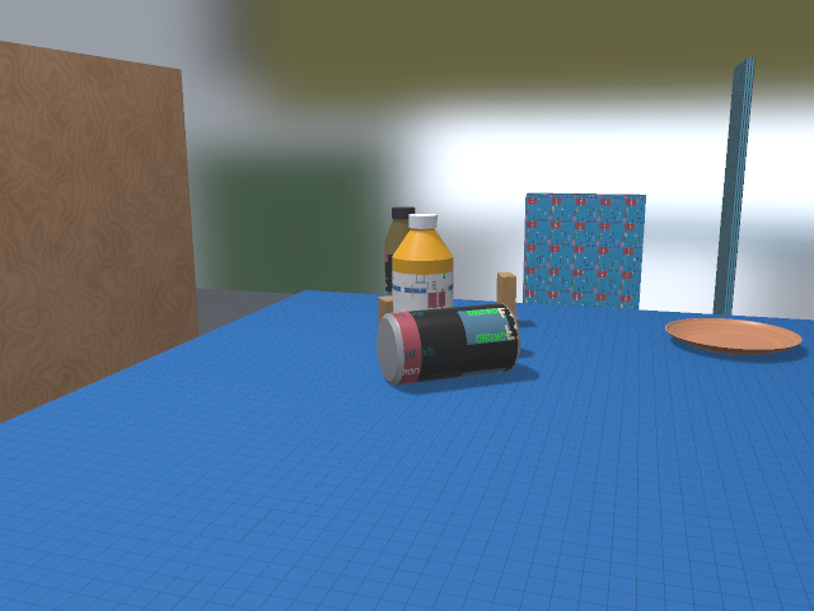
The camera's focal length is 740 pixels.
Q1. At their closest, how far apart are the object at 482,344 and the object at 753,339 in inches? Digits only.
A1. 7.9

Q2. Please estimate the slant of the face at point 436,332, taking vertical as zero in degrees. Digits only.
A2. 35

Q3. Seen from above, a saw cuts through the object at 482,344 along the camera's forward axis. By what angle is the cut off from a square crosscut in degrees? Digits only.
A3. 20

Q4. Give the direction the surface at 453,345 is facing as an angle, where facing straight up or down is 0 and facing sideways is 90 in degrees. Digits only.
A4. 78

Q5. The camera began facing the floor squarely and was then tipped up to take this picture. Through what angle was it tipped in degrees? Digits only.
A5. 78

